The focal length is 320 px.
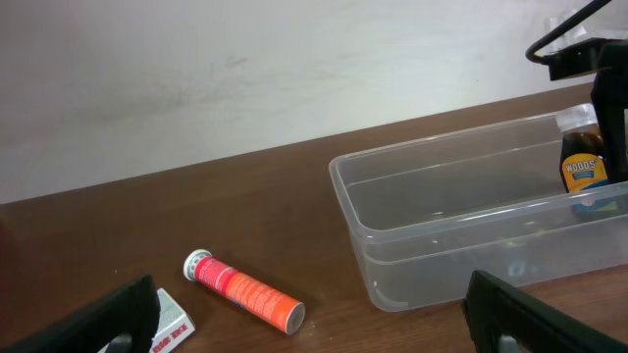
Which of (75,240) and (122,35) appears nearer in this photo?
(75,240)

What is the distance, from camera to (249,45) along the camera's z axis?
0.54 metres

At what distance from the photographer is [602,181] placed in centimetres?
25.1

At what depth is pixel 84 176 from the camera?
604 millimetres

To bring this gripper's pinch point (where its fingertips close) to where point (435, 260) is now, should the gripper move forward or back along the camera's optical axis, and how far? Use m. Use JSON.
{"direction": "forward", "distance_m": 0.156}

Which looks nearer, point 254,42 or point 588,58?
point 588,58

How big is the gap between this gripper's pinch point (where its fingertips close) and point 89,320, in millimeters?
55

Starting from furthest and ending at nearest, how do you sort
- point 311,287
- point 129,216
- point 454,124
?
point 454,124
point 129,216
point 311,287

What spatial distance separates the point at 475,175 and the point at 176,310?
1.120ft

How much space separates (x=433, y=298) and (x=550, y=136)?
0.768 feet

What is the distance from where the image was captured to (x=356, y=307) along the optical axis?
0.28 metres

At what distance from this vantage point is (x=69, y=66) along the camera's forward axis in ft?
1.70

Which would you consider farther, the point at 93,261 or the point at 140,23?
the point at 140,23

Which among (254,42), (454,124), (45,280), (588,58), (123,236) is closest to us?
(588,58)

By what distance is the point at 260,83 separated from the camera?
57.2 cm

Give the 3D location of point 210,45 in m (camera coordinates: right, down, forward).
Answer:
(-0.177, -0.221, 0.532)

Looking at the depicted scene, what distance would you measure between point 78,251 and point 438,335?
1.482 ft

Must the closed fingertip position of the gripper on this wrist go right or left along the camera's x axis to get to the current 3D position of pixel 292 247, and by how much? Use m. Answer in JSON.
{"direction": "left", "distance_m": 0.025}

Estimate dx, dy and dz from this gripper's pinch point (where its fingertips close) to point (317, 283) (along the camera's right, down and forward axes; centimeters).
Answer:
(0.3, 7.1, 21.8)

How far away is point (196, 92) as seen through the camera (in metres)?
0.56

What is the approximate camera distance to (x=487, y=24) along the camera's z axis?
1.894ft

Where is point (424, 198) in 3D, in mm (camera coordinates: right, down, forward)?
(127, 25, 373)

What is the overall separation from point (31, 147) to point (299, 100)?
49.0cm

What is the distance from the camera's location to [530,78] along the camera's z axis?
25.09 inches

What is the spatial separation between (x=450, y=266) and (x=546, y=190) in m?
0.21

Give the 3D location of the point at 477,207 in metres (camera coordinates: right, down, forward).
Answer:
(0.193, 0.036, 0.378)

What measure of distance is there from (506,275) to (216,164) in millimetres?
496
